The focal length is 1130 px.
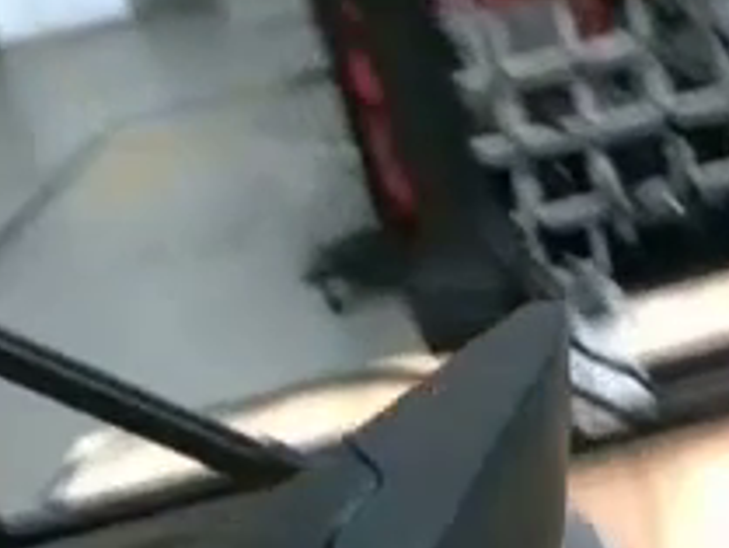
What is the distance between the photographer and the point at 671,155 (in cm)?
237.6

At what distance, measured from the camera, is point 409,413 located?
0.082 meters

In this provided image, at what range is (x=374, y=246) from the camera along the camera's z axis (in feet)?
10.572

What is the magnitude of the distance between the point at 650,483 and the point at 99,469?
16.69 inches

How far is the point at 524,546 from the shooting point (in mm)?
86

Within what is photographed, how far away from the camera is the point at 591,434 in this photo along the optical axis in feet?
2.459

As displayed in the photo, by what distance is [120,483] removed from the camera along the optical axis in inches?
34.75

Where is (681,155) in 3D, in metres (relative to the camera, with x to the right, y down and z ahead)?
(0.683, -0.253, 2.372)

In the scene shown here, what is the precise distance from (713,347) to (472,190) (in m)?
0.236

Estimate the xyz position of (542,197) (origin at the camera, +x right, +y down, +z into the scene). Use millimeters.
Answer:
(385, -164, 2434)

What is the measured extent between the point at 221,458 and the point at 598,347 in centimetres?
25.4

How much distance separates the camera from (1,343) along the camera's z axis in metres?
0.755

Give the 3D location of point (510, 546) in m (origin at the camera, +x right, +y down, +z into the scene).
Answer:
(0.010, 0.019, 0.081)

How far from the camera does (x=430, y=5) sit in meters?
0.638

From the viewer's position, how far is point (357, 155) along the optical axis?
3.114 metres
